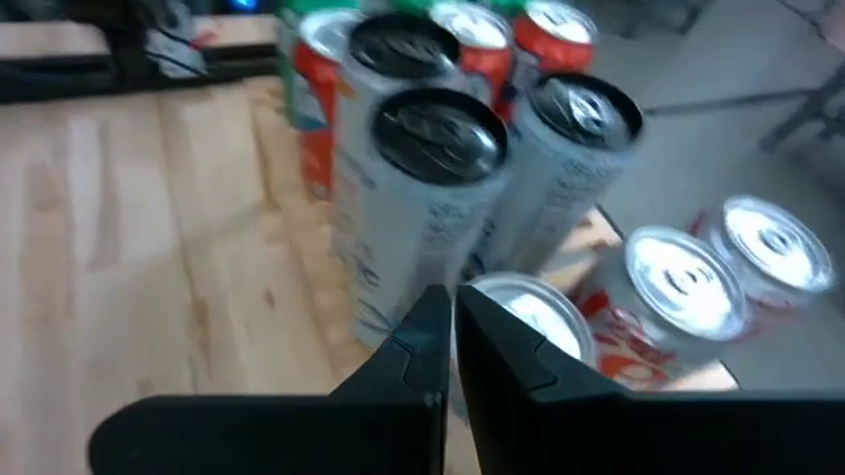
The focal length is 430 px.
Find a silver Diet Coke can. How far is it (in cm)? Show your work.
Location: (758, 236)
Opposite edges: (737, 197), (795, 312)
Size in the image = sqrt((795 - 737)**2 + (312 - 197)**2) = 129 px
True size ~ 6.2 cm
Depth = focal length * true size / size in the image = 430 * 6.2 / 129 = 20.7 cm
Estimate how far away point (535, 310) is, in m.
0.162
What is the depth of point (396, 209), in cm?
15.8
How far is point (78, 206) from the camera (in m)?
0.470
